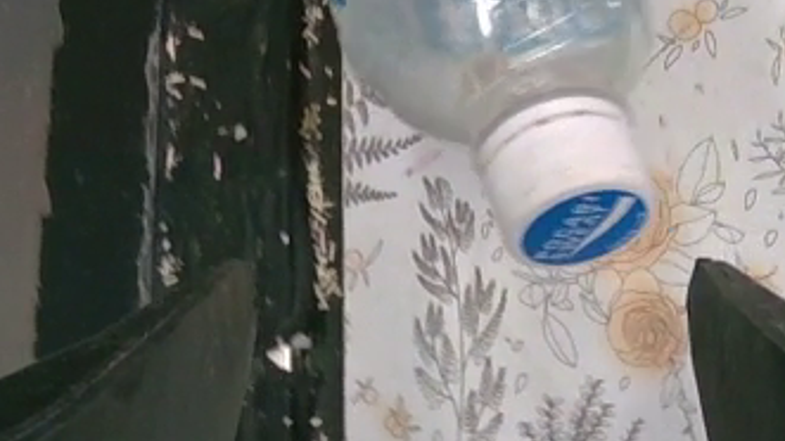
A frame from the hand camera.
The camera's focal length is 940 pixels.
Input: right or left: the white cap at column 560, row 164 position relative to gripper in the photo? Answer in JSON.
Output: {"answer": "right"}
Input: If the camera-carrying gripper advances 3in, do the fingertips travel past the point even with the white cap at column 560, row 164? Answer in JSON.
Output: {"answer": true}
